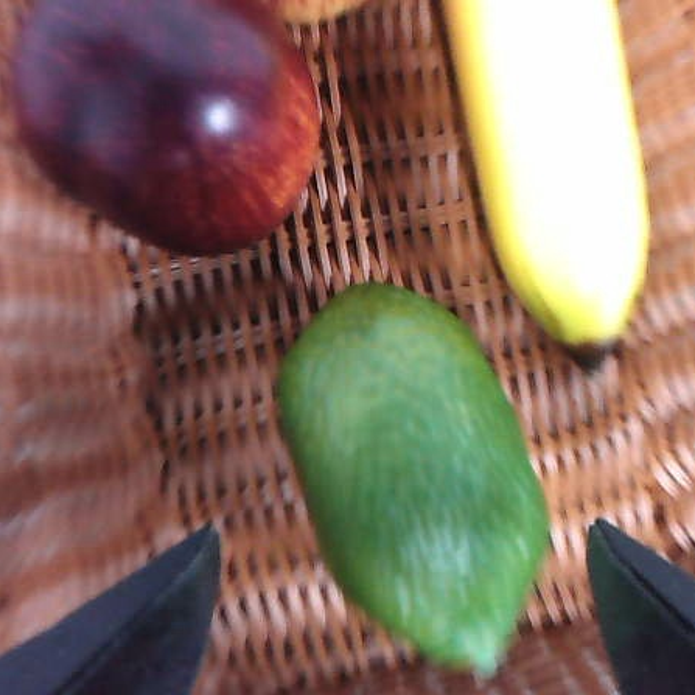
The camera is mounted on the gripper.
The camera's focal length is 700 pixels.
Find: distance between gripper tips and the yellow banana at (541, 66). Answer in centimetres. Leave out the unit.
11.6
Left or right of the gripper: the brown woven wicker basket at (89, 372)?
left
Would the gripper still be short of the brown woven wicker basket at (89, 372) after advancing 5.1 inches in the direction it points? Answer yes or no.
No
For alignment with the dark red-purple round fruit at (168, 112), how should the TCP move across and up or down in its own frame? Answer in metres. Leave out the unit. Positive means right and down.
-0.047, -0.070
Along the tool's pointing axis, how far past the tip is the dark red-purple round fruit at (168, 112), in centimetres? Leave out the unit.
4.3
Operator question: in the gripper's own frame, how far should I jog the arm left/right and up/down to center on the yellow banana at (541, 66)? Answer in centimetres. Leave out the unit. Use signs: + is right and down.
3.1, -8.0
